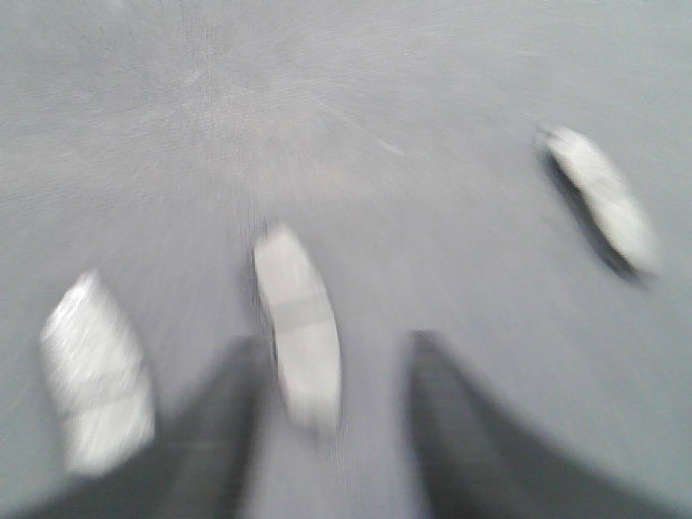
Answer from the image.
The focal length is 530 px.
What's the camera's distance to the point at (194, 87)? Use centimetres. approx. 32.5 centimetres
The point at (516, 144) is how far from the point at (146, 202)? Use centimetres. approx. 24.1 centimetres
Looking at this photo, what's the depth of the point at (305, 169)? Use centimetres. approx. 32.1 centimetres
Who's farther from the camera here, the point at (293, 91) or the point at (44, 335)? the point at (293, 91)
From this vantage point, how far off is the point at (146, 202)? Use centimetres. approx. 29.2 centimetres
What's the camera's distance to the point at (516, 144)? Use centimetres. approx. 36.2 centimetres
